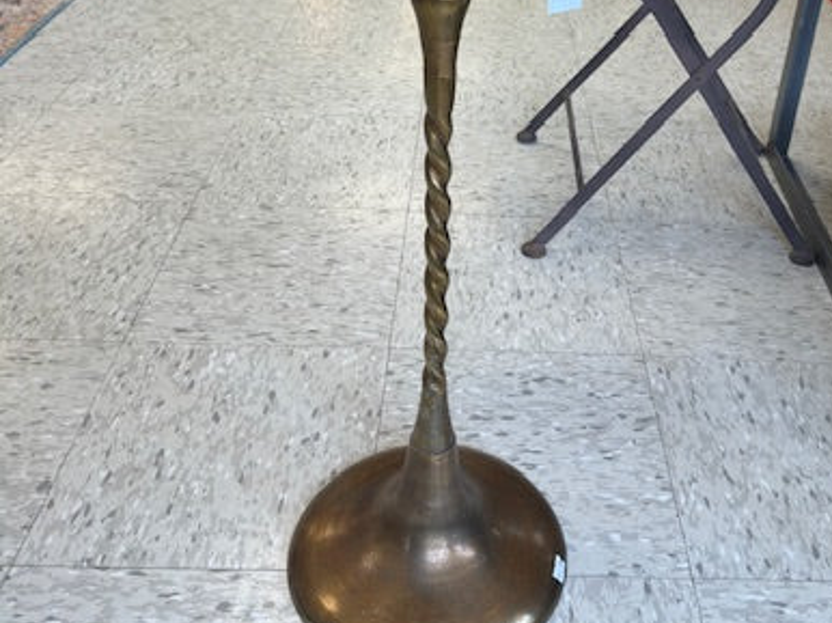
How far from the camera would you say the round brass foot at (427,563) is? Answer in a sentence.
From where the picture was taken, the round brass foot at (427,563) is about 104.8 cm away.
